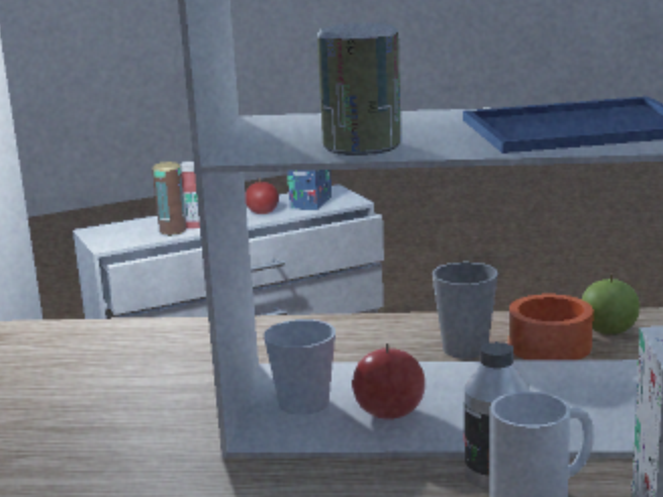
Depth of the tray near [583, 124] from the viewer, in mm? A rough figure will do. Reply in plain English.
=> Estimated at 1103 millimetres.
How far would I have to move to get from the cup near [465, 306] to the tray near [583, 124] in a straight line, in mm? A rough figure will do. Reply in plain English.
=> Just about 282 millimetres.
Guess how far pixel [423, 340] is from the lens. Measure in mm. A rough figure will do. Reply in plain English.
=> Depth: 1383 millimetres.
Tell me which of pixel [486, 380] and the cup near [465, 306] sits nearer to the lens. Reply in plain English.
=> Pixel [486, 380] is in front.
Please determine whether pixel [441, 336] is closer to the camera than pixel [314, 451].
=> No.
